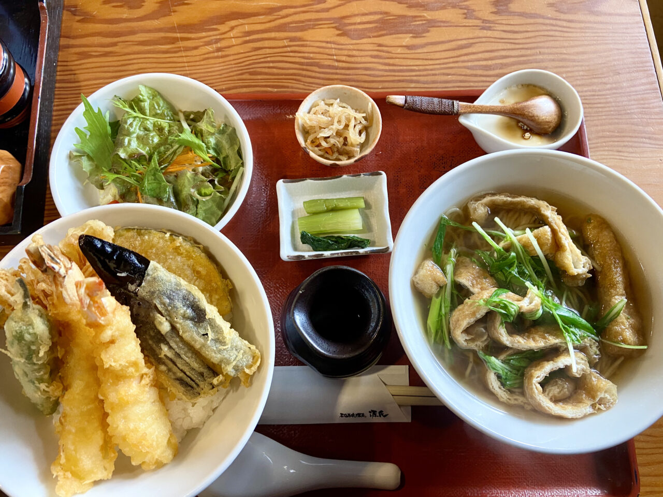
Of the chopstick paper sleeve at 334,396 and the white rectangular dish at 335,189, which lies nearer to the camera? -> That would be the chopstick paper sleeve.
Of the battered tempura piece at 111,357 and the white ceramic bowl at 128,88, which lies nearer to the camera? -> That would be the battered tempura piece.
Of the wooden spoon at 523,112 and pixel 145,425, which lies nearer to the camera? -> That would be pixel 145,425.
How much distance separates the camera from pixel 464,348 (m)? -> Roughly 0.305 m.
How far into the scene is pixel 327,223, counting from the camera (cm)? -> About 36.5 cm from the camera.
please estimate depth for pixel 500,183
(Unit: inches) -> It's 12.6 in away.
